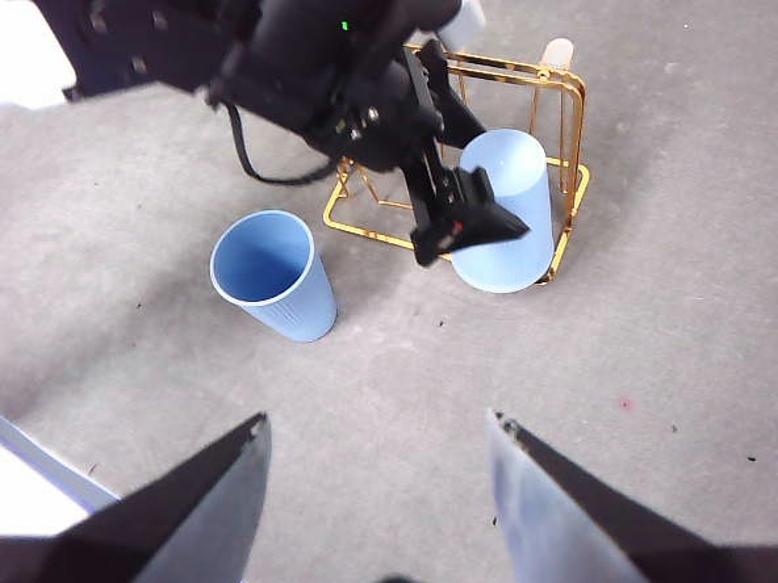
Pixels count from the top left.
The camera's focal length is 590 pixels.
Suppose the inverted cup at 527,254 and the upright cup at 272,273 trade spots. Would the inverted cup at 527,254 then be the one farther right in the image?

No.

As the wrist camera sees it, which direction, right or left, brings the gripper toward contact with the inverted cup at 527,254?

Right.

If the camera had to face away from the upright cup at 272,273, which way would it rotate, right or left?

Right.

